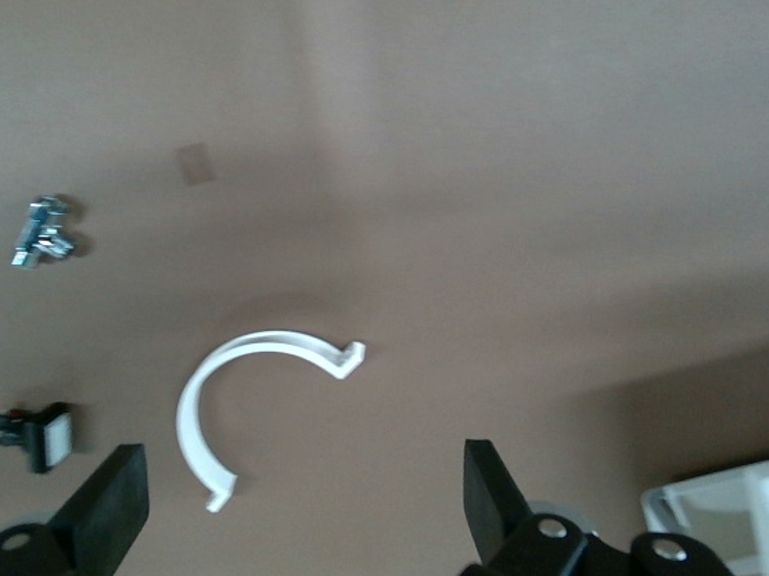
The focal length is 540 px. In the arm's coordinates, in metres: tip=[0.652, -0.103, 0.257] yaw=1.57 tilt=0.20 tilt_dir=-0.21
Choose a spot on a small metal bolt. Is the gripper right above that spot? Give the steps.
Small metal bolt: pixel (42, 230)
Where the gripper would land: (342, 235)
Offset right in the picture ~ -0.230 m
Offset up in the picture ~ 0.011 m
Picture right, in the arm's axes = (cos(yaw), sin(yaw)) = (cos(1.57), sin(1.57)) = (0.001, 1.000)
Picture up, in the arm's axes = (-sin(yaw), cos(yaw)) = (-1.000, 0.001)
Move = offset right * picture right + offset up * picture up = -0.230 * (0.001, 1.000) + 0.011 * (-1.000, 0.001) = (-0.011, -0.230) m
Goal = tip + move = (0.652, -0.103) + (-0.011, -0.230) = (0.641, -0.333) m
Length of the move = sqrt((-0.011)**2 + (-0.230)**2) = 0.230 m
Lined up (within 0.02 m)? 0.230 >= 0.02, so no
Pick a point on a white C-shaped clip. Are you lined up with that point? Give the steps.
White C-shaped clip: pixel (190, 413)
Where the gripper would land: (342, 235)
Offset right in the picture ~ -0.132 m
Offset up in the picture ~ -0.152 m
Picture right, in the arm's axes = (cos(yaw), sin(yaw)) = (cos(1.57), sin(1.57)) = (0.001, 1.000)
Picture up, in the arm's axes = (-sin(yaw), cos(yaw)) = (-1.000, 0.001)
Move = offset right * picture right + offset up * picture up = -0.132 * (0.001, 1.000) + (-0.152) * (-1.000, 0.001) = (0.152, -0.132) m
Goal = tip + move = (0.652, -0.103) + (0.152, -0.132) = (0.804, -0.235) m
Length of the move = sqrt(0.152**2 + (-0.132)**2) = 0.201 m
Lined up (within 0.02 m)? 0.201 >= 0.02, so no
